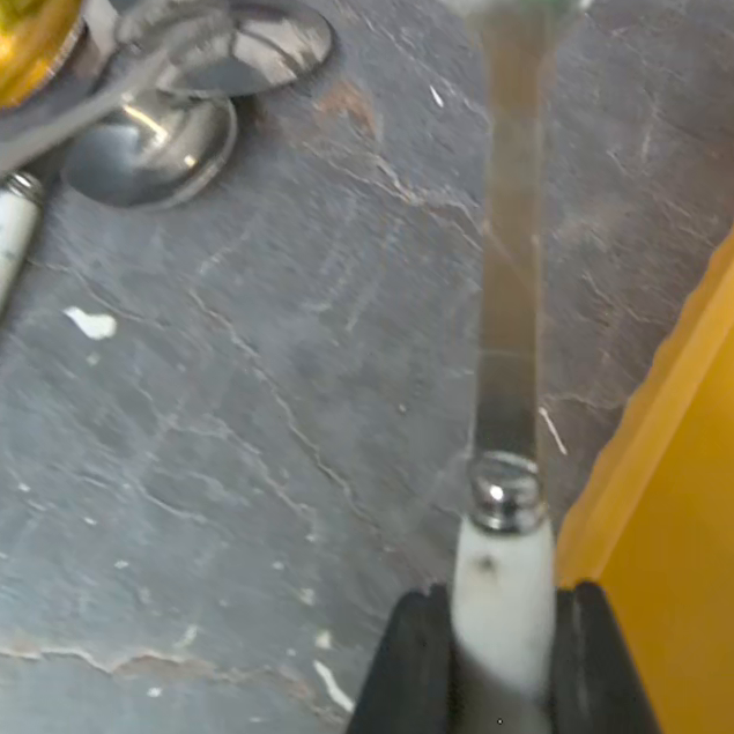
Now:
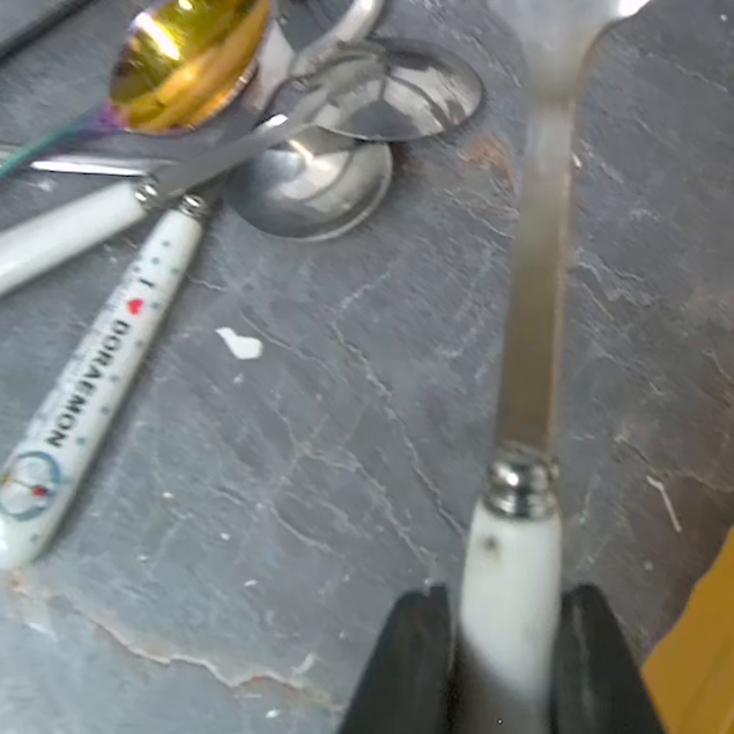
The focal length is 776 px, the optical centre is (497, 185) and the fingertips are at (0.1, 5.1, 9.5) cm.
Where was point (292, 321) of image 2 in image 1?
[146, 294]
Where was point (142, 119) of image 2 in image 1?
out of view
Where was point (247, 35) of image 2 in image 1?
[64, 0]
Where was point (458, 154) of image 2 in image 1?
[313, 104]
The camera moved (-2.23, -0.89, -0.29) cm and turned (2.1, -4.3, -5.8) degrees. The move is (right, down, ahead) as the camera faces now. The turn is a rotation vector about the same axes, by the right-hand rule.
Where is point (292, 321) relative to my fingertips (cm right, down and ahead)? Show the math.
Match in image 1: (146, 294)
Lens distortion: small
With the camera's turn undone = (146, 294) rotated by (-2.1, 4.3, 5.8) degrees = (202, 287)
Shift in x = 202 - 292 = -90 px
Pixels from centre = 202 - 497 = -295 px
Depth = (focal length * move right - pixels from centre * move ahead) / shift = (776 * (-2.23) - (-295) * (-0.29)) / (-90) = (-1730.48 - 85.55) / (-90) = -1816.03 / (-90) = 20.2 cm
Right of the camera ~ -5.3 cm
Down from the camera ~ 3.3 cm
Offset = (right, down, depth) - fingertips = (-5.3, 3.3, 20.2) - (0.1, 5.1, 9.5) = (-5.4, -1.8, 10.7) cm
Is that point where the fingertips would close? no
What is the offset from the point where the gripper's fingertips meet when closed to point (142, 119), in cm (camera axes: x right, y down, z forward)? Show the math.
Match in image 1: out of view, so can't triangulate
Depth by eye ~ 20.8 cm
Right of the camera ~ -9.5 cm
Down from the camera ~ -1.6 cm
Offset = (right, down, depth) - fingertips = (-9.5, -1.6, 20.8) - (0.1, 5.1, 9.5) = (-9.6, -6.7, 11.3) cm
Is that point where the fingertips would close? no
